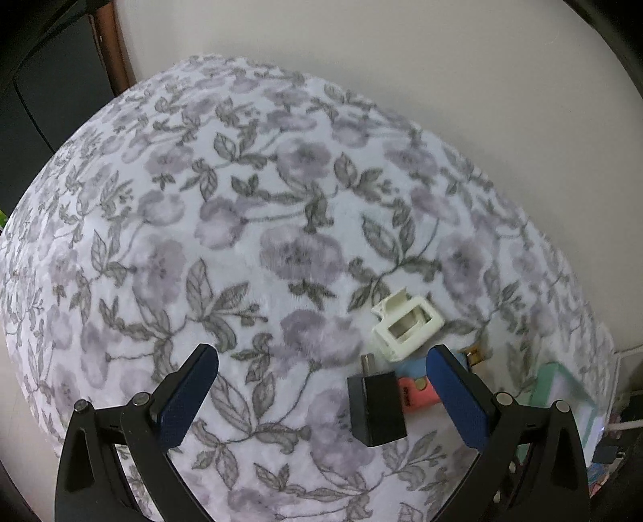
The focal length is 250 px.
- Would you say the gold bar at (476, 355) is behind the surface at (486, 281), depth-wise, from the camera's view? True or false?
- false
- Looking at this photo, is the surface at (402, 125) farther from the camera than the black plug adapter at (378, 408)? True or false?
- true
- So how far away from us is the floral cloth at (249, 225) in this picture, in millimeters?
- Estimated at 217 mm.
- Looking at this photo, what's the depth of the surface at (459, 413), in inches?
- Maybe 2.9 in.
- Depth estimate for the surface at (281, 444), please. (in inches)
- 6.3 in, roughly.
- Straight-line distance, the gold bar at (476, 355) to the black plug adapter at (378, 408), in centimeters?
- 11.0 cm
